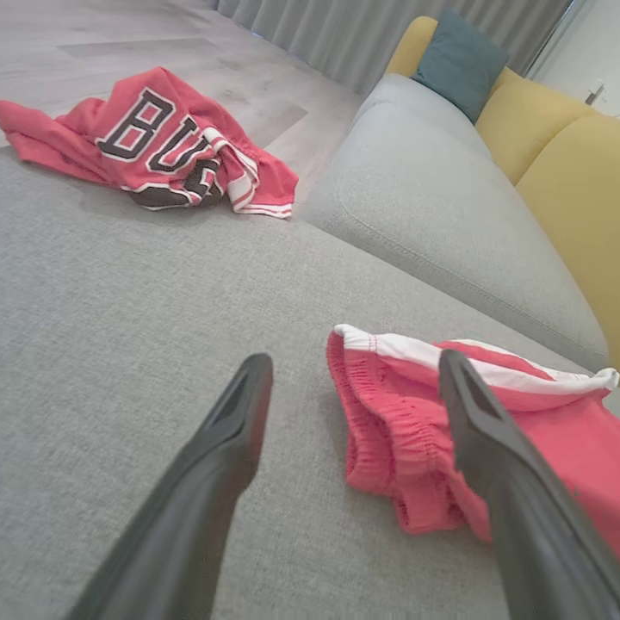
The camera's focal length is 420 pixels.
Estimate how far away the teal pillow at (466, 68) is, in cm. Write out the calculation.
True size ~ 43.0 cm
Edge pixels: (427, 48), (494, 83)
Apparent size = sqrt((494 - 427)**2 + (83 - 48)**2) = 76 px
Depth = focal length * true size / apparent size = 420 * 43.0 / 76 = 237.6 cm
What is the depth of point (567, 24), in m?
2.789
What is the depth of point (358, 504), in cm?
20.6
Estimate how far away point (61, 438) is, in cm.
16.8
